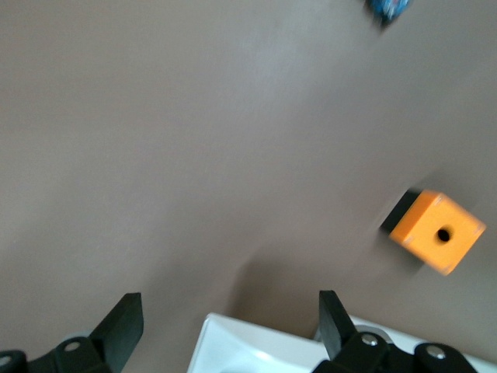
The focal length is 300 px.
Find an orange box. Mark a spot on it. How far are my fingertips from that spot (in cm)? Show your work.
Where the fingertips would meet: at (230, 297), depth ≈ 16.4 cm
Orange box: at (427, 221), depth ≈ 36.4 cm
Forward = object depth − fingertip depth = 36.4 − 16.4 = 20.0 cm
Right of the fingertips ≈ 22.7 cm
Down from the fingertips ≈ -1.8 cm
Distance = √(forward² + right² + down²) = √(20.0² + 22.7² + (-1.8)²) = 30.3 cm
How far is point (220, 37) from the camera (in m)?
0.38
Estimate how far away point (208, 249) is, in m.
0.42
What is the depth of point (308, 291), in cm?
43.3
